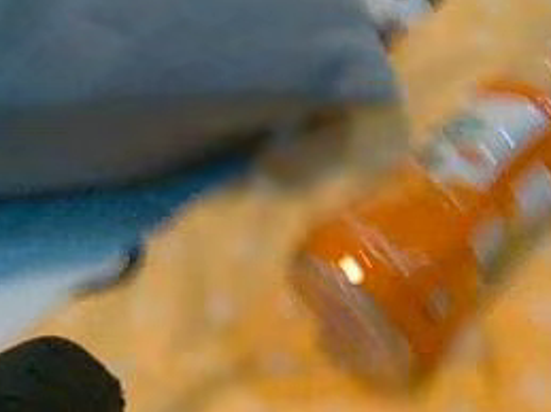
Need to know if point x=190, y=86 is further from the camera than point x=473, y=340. Yes
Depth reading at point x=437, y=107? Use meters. 0.333 metres
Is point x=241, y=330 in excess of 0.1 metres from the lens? Yes
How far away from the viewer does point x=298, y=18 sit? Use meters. 0.309 metres
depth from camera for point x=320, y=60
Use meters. 0.308 metres
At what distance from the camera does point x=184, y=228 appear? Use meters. 0.326 metres
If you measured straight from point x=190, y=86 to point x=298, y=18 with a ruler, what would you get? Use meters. 0.044 metres
